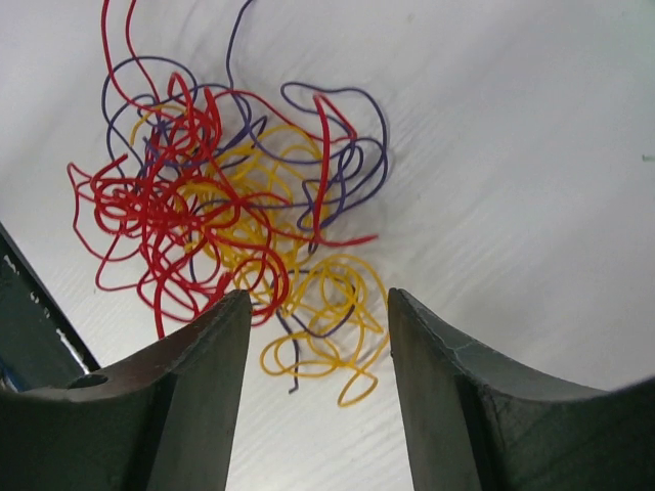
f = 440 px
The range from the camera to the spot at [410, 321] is 113 mm.
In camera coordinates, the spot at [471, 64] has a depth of 204 mm.
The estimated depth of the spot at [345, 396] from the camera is 235 mm.
